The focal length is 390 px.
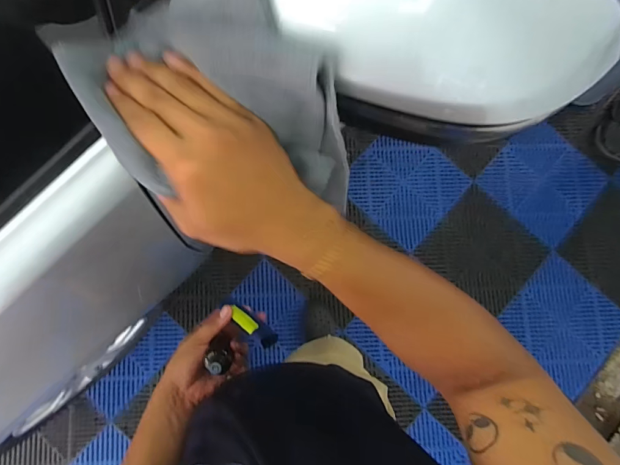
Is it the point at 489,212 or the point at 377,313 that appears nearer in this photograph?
the point at 377,313

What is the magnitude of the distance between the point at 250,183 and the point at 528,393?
10.15 inches

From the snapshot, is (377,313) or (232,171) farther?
(377,313)

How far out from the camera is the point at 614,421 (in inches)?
66.11

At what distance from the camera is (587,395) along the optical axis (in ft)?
5.517

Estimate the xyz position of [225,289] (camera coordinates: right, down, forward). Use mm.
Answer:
(-332, 221, 1458)

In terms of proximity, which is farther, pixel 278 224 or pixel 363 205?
pixel 363 205

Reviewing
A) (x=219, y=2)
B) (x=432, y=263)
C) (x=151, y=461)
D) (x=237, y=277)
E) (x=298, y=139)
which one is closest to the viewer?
(x=219, y=2)

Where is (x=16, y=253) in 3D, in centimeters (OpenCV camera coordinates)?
(-30.6, 2.2, 36.3)

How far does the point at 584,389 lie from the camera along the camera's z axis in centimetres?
167.4

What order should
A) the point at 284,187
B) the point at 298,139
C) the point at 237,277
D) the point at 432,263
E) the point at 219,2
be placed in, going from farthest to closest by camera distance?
the point at 432,263 → the point at 237,277 → the point at 298,139 → the point at 284,187 → the point at 219,2

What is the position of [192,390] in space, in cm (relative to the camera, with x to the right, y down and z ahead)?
(-15.8, 20.9, 49.3)

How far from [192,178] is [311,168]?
0.356 feet

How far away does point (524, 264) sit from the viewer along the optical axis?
1.669 metres

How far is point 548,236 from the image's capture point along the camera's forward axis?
177.6cm

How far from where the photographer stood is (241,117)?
252 millimetres

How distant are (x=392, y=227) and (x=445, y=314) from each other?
4.223 feet

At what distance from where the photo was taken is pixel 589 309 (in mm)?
1681

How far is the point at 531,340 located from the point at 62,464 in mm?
1810

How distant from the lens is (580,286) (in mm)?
1690

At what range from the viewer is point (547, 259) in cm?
166.6

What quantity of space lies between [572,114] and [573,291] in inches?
28.94

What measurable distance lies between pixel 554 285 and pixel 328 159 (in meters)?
1.667
